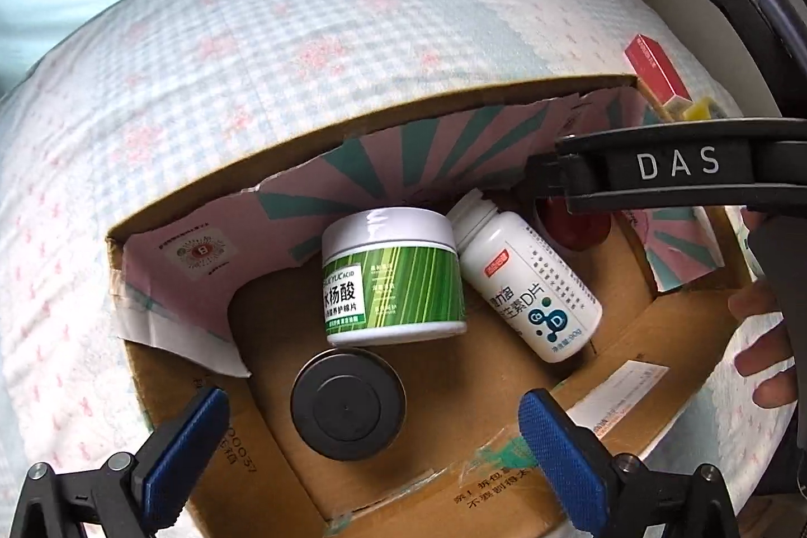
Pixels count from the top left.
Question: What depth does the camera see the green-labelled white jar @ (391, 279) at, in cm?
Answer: 13.9 centimetres.

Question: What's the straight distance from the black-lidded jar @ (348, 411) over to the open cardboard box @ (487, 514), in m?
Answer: 0.075 metres.

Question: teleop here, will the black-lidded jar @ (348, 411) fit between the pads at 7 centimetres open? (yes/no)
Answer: Yes.

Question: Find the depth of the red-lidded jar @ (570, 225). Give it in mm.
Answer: 186 millimetres.

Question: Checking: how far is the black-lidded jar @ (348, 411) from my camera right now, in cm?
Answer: 14.1 centimetres.

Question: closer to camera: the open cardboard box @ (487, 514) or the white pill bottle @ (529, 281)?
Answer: The open cardboard box.

